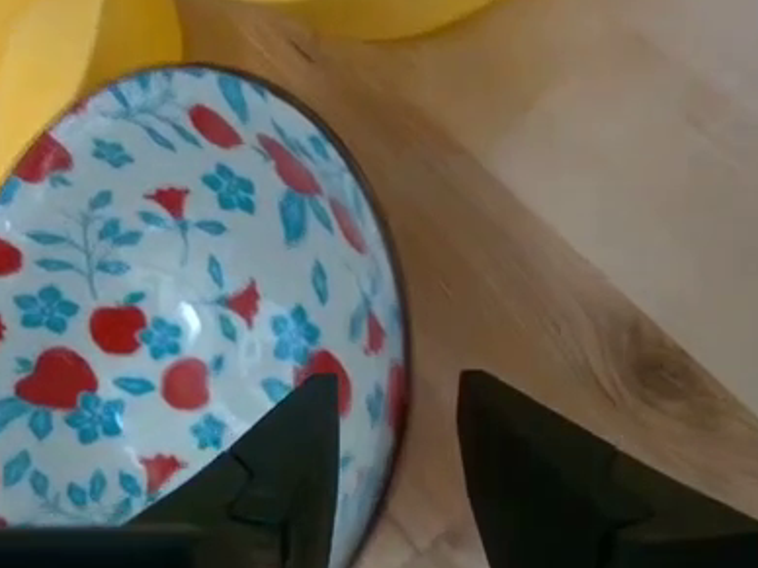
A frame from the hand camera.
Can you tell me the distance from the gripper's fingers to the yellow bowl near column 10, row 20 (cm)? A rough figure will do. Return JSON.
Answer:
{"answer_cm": 22}
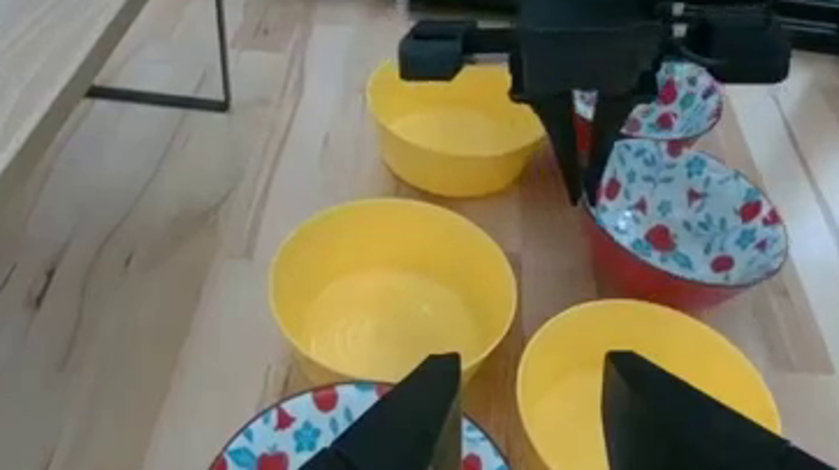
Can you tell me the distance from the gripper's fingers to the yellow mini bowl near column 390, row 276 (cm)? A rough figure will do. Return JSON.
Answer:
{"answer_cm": 32}
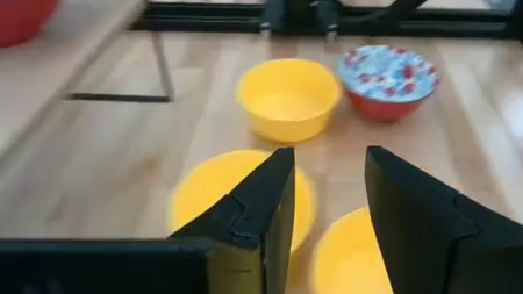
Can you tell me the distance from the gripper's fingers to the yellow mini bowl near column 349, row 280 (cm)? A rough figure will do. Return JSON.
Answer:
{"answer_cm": 23}
